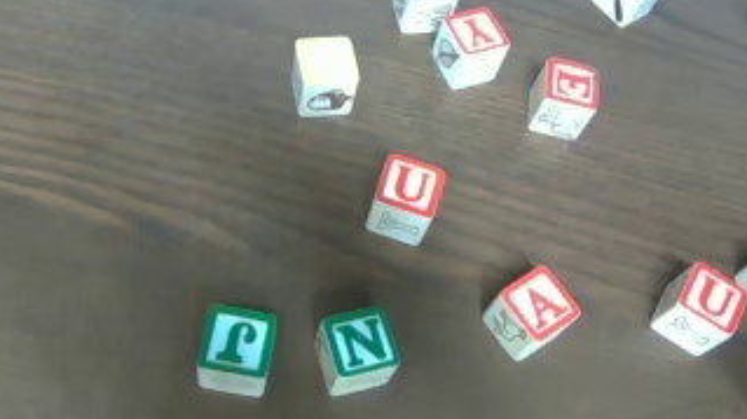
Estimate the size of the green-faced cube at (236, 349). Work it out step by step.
True size ≈ 3.8 cm
Opposite edges: (228, 393), (245, 310)
Size in the image = √((245 − 228)² + (393 − 310)²) = 85 px
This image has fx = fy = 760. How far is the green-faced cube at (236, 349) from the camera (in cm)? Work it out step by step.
Distance = focal length × true size ÷ size in the image = 760 × 3.8 ÷ 85 = 34.0 cm
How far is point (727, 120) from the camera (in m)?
0.464
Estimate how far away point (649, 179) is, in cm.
43.7
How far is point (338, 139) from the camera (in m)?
0.420
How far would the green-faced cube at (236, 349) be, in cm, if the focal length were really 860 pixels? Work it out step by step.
Distance = focal length × true size ÷ size in the image = 860 × 3.8 ÷ 85 = 38.4 cm
